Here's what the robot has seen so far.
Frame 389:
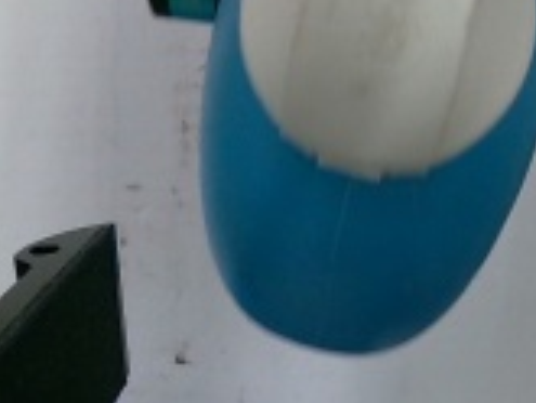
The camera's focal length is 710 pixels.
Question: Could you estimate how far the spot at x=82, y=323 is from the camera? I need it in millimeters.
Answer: 93

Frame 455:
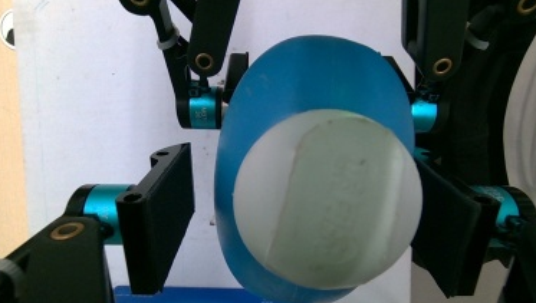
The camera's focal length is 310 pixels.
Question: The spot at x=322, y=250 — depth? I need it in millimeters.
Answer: 75

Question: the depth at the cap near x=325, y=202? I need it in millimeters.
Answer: 73

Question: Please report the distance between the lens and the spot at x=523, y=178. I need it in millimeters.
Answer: 374

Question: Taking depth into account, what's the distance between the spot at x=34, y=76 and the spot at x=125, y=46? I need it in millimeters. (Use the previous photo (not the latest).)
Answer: 55

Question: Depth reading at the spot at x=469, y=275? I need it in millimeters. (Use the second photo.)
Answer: 75

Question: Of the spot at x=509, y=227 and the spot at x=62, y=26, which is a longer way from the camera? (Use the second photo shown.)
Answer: spot at x=62, y=26

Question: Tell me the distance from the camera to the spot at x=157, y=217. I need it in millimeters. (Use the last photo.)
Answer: 81

